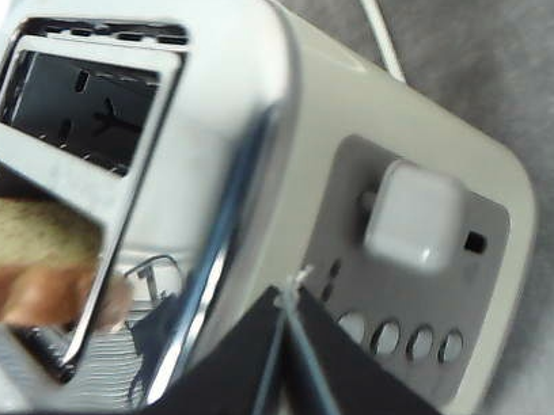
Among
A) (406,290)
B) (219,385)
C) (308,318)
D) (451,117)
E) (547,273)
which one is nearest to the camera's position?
(219,385)

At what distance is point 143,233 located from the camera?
185mm

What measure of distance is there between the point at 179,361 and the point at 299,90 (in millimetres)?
80

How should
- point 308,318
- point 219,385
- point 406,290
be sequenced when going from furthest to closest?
point 406,290
point 308,318
point 219,385

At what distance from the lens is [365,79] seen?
0.634 ft

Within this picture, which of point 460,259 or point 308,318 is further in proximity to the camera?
point 460,259

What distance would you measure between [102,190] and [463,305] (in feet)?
0.461

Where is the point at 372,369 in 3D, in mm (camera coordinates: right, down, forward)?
(15, 25, 95)

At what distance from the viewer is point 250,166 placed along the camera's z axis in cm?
16.3

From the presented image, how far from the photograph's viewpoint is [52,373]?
20.5 cm

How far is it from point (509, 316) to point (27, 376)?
0.190 meters

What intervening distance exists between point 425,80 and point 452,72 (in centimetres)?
1.8

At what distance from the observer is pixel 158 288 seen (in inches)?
6.90

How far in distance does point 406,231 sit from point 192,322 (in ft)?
0.211

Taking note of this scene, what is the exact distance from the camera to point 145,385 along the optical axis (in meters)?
0.171

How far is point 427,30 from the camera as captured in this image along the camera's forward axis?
1.166 feet

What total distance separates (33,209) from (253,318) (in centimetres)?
17.1

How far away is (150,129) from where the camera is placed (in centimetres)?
19.2

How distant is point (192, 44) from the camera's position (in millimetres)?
188

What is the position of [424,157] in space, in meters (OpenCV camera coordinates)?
(0.050, -0.017, 0.207)

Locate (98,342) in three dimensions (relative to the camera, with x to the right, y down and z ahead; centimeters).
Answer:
(-5.4, 4.1, 19.0)

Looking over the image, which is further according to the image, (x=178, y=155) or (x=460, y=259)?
(x=460, y=259)

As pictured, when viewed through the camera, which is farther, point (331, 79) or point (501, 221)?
point (501, 221)
